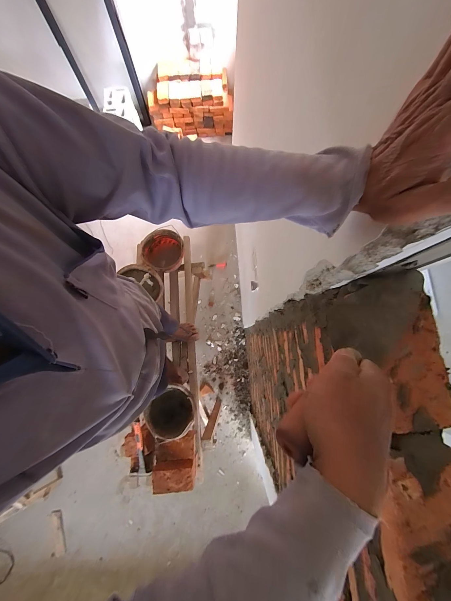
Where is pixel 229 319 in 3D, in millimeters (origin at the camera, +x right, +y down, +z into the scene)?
(33, 171, 2145)

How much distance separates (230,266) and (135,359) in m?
1.892

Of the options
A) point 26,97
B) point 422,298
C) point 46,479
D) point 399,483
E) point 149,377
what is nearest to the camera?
point 26,97

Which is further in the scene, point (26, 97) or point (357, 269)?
point (357, 269)

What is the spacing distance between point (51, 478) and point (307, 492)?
244.3 cm

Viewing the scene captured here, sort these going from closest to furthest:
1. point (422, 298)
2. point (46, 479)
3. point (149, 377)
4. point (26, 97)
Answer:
point (26, 97) < point (422, 298) < point (149, 377) < point (46, 479)

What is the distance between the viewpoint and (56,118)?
0.184 m

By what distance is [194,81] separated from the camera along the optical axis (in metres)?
1.907

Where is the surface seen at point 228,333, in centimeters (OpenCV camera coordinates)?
(3.0, 30.2, 213.0)

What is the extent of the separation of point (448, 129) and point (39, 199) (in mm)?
300

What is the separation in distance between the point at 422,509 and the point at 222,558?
285mm

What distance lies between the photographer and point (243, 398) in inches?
78.92

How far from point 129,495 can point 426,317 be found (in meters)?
2.443

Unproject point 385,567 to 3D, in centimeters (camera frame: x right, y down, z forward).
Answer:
(21.1, 35.2, 31.9)

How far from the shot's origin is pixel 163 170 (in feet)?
0.809

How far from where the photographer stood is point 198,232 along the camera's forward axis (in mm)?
2099

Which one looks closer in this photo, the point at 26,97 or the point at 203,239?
the point at 26,97

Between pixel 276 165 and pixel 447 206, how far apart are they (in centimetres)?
14.7

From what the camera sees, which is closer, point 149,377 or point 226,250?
point 149,377

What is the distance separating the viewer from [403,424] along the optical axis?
0.309 metres

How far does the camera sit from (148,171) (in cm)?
24.3

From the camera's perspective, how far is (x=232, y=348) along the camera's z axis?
6.921 feet

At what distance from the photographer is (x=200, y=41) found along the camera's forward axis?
1733 mm
